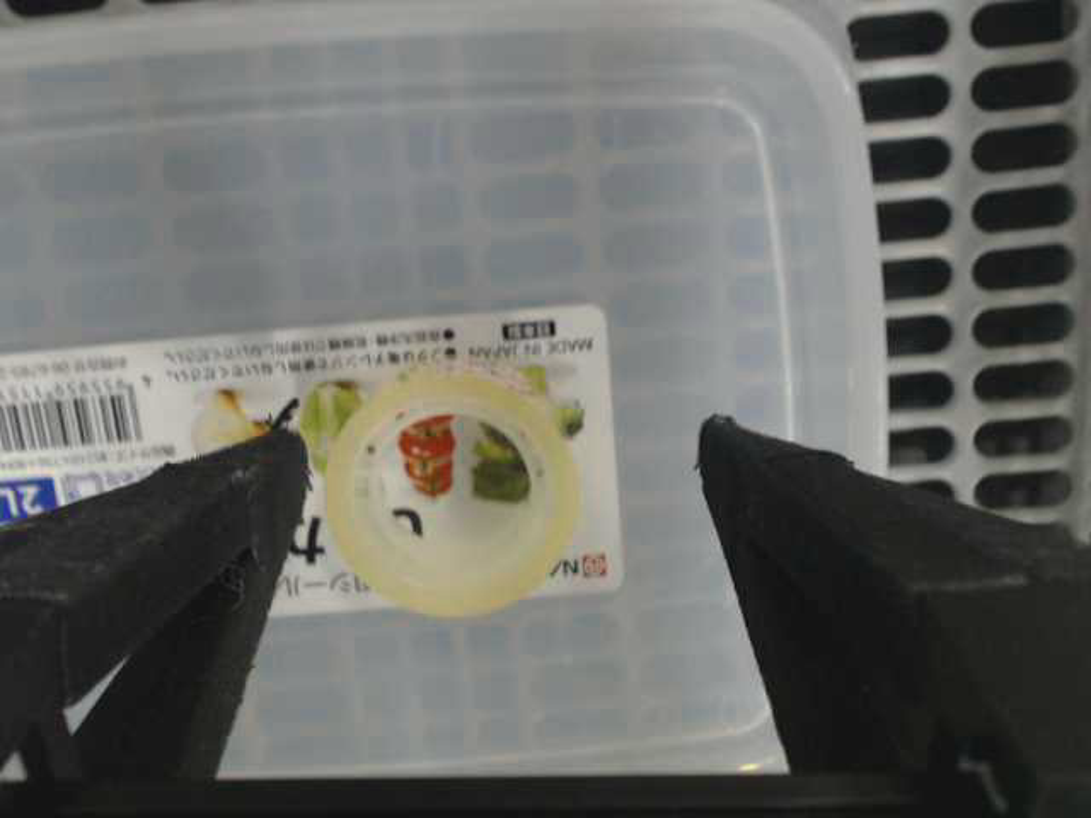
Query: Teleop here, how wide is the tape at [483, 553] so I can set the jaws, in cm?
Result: 4.3 cm
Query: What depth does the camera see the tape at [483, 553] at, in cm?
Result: 19.2 cm
